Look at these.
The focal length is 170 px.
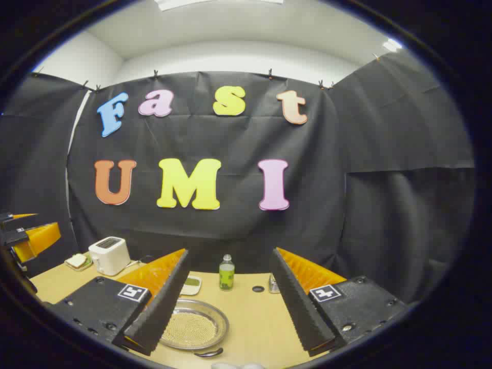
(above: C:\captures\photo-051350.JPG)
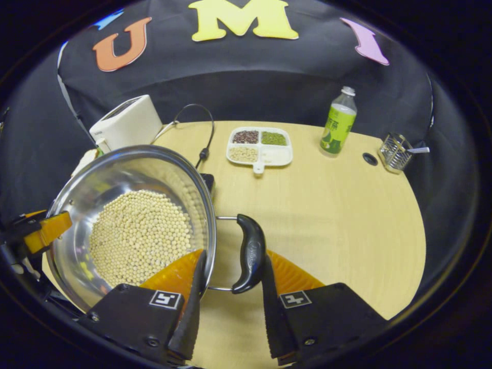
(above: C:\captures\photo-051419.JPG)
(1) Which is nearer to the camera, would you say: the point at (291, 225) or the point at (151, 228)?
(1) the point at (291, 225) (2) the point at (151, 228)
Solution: 2
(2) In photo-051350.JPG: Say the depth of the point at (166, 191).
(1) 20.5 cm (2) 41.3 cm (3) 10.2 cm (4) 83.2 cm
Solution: 4
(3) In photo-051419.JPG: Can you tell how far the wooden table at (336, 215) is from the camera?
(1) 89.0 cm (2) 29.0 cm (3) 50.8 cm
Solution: 2
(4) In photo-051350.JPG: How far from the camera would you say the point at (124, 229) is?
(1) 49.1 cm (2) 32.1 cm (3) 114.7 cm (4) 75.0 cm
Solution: 4
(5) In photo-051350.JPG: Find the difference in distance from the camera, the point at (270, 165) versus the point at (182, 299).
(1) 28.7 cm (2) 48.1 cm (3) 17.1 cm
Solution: 2
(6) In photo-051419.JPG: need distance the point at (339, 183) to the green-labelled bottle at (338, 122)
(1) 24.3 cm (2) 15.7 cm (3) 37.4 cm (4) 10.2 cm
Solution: 2
